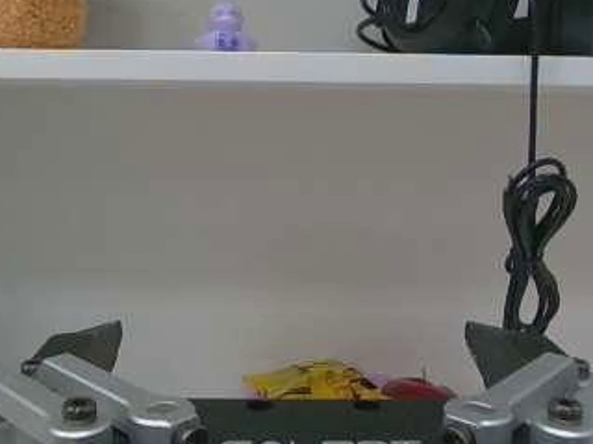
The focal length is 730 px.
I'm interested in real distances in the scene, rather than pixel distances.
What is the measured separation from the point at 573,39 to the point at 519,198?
136mm

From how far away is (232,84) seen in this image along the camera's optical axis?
0.452 m

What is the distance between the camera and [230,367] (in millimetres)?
707

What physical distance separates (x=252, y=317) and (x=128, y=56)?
1.107ft

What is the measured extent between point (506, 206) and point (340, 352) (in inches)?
12.87

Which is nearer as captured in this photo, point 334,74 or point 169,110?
point 334,74

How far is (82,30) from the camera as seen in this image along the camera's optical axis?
47.9cm

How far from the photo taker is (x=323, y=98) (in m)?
0.671

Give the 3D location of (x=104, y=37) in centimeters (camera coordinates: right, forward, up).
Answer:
(-17.7, 65.4, 17.1)

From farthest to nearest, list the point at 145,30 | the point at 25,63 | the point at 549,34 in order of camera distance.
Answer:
the point at 145,30 → the point at 549,34 → the point at 25,63

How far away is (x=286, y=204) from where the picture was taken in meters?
0.686

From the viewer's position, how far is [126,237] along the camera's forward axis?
684 mm

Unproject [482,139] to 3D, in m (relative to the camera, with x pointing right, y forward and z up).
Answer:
(0.174, 0.686, 0.078)

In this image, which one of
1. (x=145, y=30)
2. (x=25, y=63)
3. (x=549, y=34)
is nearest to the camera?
(x=25, y=63)

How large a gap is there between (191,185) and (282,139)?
9.5cm

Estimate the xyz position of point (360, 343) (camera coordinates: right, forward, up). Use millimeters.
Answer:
(60, 710, -115)

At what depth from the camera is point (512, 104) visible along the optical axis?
2.237 ft

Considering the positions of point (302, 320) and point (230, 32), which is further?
point (302, 320)

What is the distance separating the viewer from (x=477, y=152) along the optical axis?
687mm

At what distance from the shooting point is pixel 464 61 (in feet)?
1.460

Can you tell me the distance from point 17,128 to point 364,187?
32.9cm

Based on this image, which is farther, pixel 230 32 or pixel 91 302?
pixel 91 302

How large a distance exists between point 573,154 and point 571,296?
0.137m
